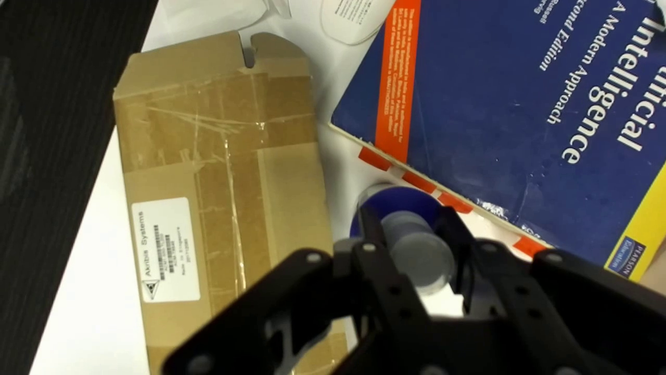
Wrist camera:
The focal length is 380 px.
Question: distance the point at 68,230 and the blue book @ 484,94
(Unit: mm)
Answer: 1377mm

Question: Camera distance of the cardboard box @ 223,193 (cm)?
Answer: 27.4cm

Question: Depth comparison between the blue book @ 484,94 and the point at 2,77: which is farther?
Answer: The point at 2,77

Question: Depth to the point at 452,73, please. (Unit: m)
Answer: 0.273m

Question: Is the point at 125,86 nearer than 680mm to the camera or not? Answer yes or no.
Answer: Yes

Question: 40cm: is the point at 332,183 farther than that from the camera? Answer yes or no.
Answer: No

